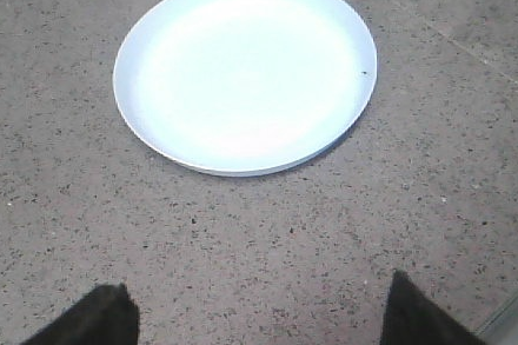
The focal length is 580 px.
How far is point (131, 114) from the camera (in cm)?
38.9
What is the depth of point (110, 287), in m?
0.110
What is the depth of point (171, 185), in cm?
37.6
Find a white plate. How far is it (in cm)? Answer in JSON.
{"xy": [247, 72], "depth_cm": 41.7}
